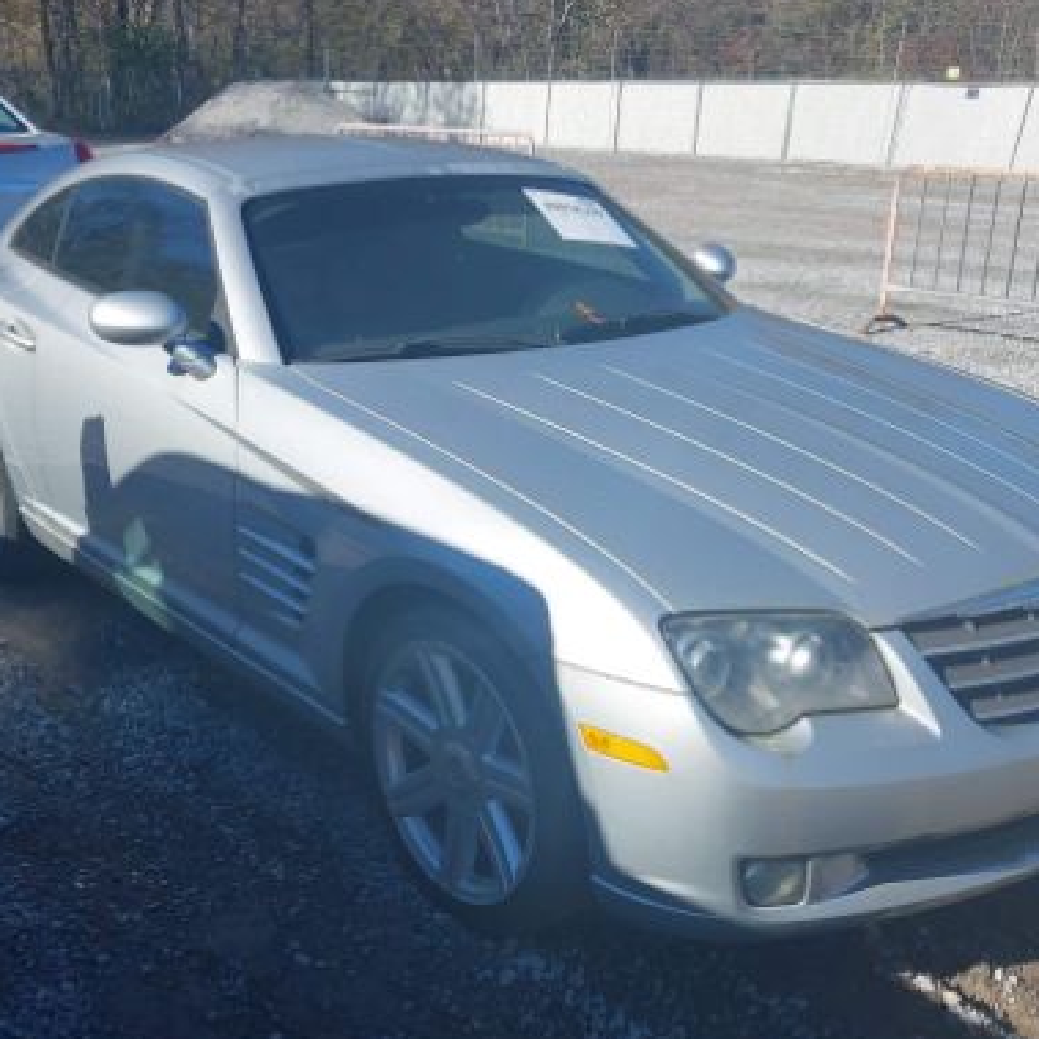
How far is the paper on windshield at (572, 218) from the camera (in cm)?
460.9
